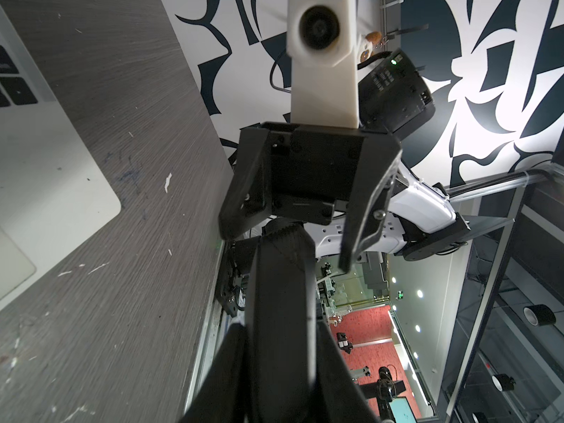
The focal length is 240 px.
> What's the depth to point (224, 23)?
That's 0.520 m.
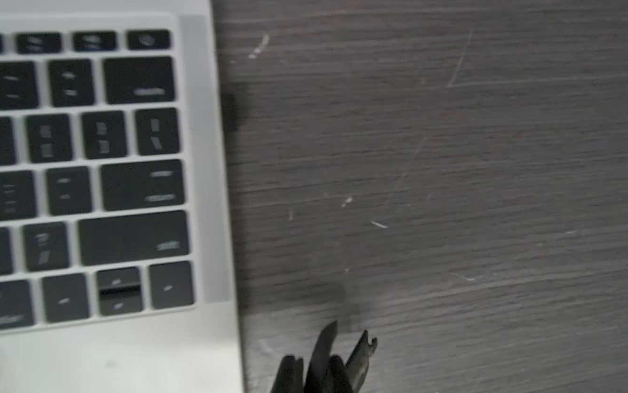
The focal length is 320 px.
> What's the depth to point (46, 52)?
That's 0.115 m.
